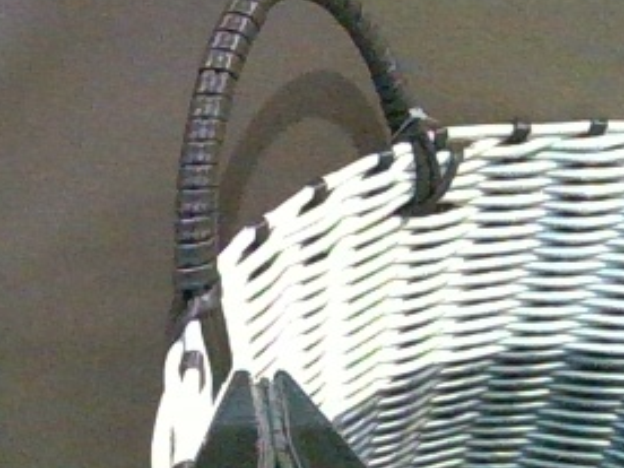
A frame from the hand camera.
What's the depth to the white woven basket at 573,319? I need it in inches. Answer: 17.2 in.
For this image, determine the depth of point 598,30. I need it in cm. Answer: 36.8 cm.
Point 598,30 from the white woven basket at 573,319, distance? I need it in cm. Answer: 13.8 cm.
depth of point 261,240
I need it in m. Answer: 0.292 m.
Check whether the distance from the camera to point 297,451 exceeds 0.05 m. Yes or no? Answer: Yes.
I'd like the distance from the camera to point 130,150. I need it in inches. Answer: 14.8 in.
